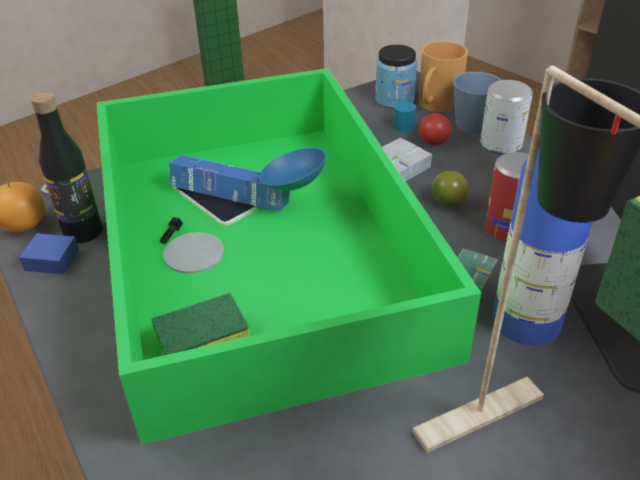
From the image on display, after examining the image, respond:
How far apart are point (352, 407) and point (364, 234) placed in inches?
12.50

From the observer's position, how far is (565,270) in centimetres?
79.3

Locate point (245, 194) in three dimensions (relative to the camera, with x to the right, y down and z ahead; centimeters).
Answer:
(-11.7, -7.2, 108.5)

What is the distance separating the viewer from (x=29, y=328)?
91.2 centimetres

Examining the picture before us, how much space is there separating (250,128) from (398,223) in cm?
39.8

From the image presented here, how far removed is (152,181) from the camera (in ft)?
3.828

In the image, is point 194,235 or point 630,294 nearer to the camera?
point 630,294

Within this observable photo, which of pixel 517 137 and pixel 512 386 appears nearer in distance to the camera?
pixel 512 386

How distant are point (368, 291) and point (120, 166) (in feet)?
1.730

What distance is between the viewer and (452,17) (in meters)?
2.482

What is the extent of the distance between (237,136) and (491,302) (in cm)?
56.0

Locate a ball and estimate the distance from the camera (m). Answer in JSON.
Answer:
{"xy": [450, 188], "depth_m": 1.061}

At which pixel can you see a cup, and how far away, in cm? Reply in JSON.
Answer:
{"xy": [584, 153], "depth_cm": 49.9}

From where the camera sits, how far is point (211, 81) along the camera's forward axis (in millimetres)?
3063

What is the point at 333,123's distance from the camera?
3.966 feet

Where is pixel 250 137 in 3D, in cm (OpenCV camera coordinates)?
(-12.6, -18.6, 124.9)

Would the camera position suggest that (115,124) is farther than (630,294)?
Yes

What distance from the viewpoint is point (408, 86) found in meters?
1.320

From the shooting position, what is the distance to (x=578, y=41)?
2353 millimetres
